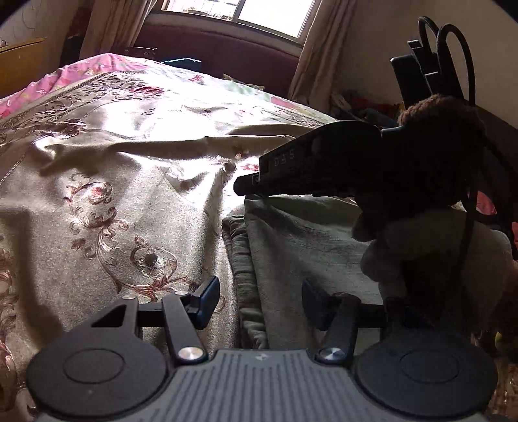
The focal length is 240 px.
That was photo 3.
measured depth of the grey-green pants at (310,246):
0.206m
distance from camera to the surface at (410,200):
0.121m
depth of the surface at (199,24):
1.445m
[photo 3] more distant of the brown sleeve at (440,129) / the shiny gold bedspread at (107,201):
the shiny gold bedspread
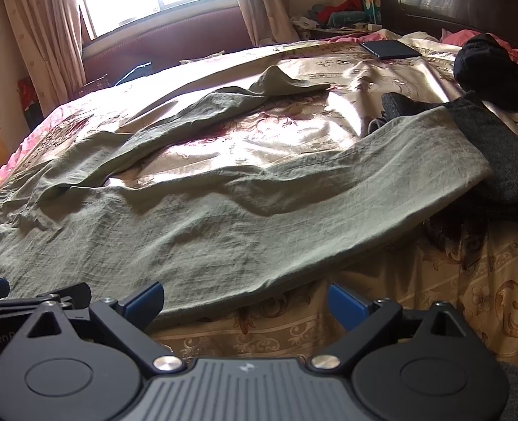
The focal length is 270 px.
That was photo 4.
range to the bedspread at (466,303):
0.158m
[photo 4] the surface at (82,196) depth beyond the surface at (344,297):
0.205m
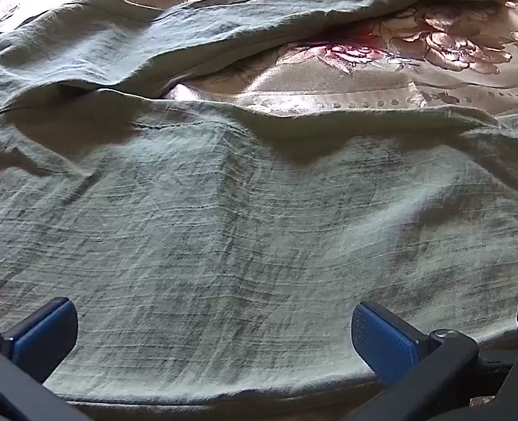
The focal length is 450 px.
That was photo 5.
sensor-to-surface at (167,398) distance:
0.165m
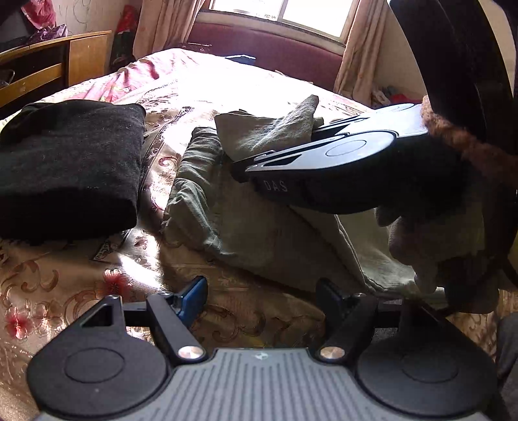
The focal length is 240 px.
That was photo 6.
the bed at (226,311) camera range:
0.162m
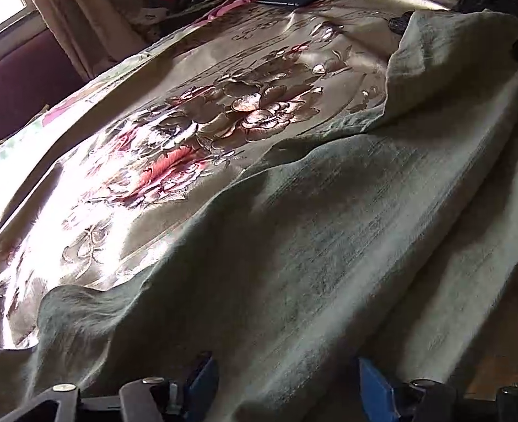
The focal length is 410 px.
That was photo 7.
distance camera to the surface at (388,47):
0.406m
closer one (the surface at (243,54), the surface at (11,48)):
the surface at (243,54)
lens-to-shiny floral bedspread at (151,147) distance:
0.424m
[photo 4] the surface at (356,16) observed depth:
1.303m
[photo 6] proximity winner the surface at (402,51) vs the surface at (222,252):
the surface at (222,252)
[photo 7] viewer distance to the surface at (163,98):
0.563m
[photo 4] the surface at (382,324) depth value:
0.071m
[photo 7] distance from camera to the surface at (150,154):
0.410m
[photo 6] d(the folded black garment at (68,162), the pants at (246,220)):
0.174m
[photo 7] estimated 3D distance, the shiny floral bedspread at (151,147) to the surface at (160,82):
0.277m
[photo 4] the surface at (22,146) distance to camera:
0.785m
